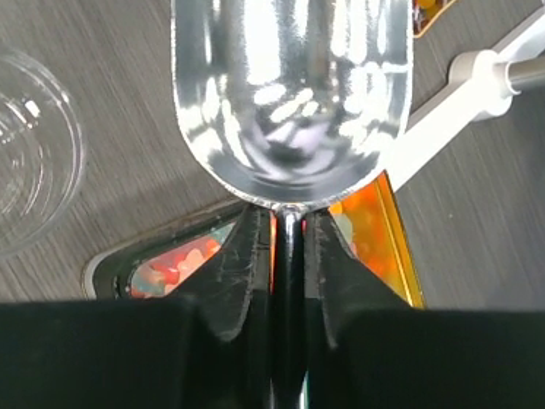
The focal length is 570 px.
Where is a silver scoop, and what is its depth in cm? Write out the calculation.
Pixel: (292, 34)
Edge pixels: (192, 152), (385, 152)
Apparent size = 385 - 192 = 193 px
Actual size: about 4.7 cm
Distance from the camera = focal length * actual size / apparent size = 570 * 4.7 / 193 = 13.9 cm
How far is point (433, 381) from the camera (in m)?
0.033
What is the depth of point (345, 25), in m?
0.137
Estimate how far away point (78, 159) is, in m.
0.280
